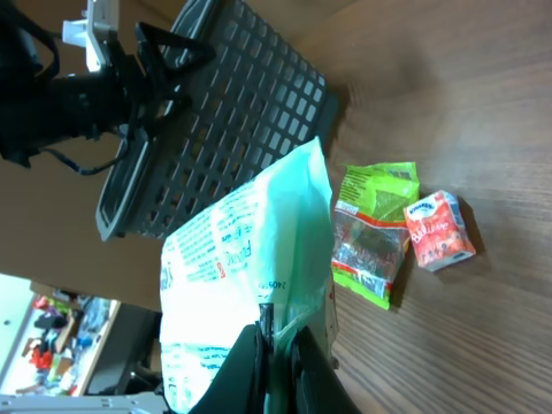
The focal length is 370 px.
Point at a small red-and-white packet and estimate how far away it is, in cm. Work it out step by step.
Location: (442, 246)
Opposite edges: (425, 197), (449, 265)
Apparent span = sqrt((449 - 425)**2 + (265 - 197)**2) = 72 px
True span ~ 7.6 cm
Distance from the camera = focal length * true span / apparent span = 370 * 7.6 / 72 = 39.1 cm
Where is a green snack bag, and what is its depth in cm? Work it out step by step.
Location: (378, 191)
Opposite edges: (356, 293), (385, 164)
Apparent span = sqrt((385 - 356)**2 + (293 - 164)**2) = 132 px
True span ~ 16.3 cm
Distance from the camera = focal length * true span / apparent span = 370 * 16.3 / 132 = 45.7 cm
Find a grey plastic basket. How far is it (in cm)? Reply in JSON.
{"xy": [263, 107], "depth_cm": 57.7}
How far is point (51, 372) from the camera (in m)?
1.854
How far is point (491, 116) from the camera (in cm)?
40.8
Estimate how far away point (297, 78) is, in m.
0.602
